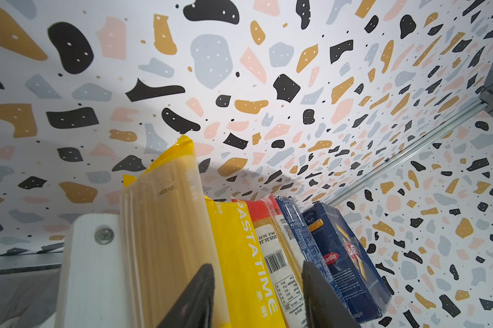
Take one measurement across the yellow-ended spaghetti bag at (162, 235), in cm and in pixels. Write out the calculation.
True span: about 7.0 cm
Edge pixels: (124, 239), (211, 230)
Apparent span = sqrt((211 - 124)^2 + (239 - 230)^2) = 87 px
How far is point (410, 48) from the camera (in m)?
0.344
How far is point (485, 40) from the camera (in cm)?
42.0
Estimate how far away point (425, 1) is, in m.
0.283
